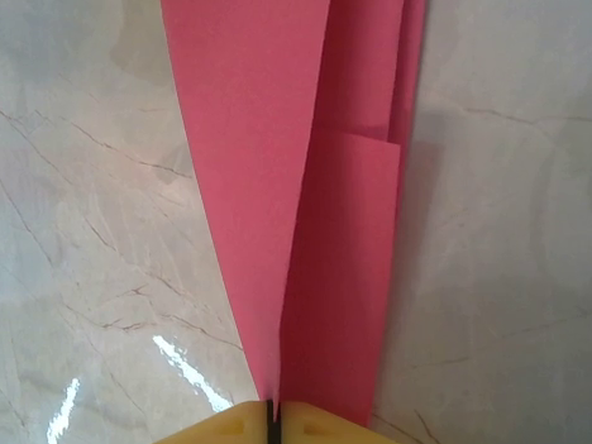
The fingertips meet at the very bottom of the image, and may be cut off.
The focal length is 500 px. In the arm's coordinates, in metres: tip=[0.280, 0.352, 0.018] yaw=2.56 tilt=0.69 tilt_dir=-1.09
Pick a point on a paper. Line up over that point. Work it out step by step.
Paper: pixel (299, 165)
Spot straight below the gripper: (294, 415)
Error right in the image ~ 0.005 m
Error up in the image ~ 0.049 m
Image right, in the arm's axes = (cos(yaw), sin(yaw)) = (cos(2.56), sin(2.56)) = (-0.836, 0.549)
Image up, in the arm's axes = (-sin(yaw), cos(yaw)) = (-0.549, -0.836)
Move = error right * image right + error up * image up = 0.005 * (-0.836, 0.549) + 0.049 * (-0.549, -0.836) = (-0.031, -0.038) m
Target = tip + move = (0.280, 0.352) + (-0.031, -0.038) = (0.249, 0.314) m
Distance to move = sqrt((-0.031)**2 + (-0.038)**2) = 0.049 m
Already lined up (within 0.02 m)? 0.049 >= 0.02, so no
